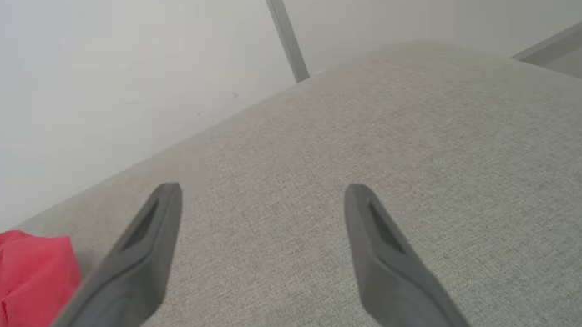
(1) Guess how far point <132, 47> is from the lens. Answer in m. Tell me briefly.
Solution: 0.535 m or so.
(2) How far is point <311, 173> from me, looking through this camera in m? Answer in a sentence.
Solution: Point <311, 173> sits about 0.320 m away.
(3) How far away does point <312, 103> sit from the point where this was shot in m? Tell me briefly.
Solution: 0.417 m from the camera.
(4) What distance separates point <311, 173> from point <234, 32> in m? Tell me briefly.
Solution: roughly 0.342 m
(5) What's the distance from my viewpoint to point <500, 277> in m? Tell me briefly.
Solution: Depth: 0.220 m.
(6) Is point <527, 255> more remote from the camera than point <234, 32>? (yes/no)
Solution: No
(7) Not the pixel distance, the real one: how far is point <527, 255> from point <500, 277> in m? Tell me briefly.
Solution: Best guess: 0.019 m.
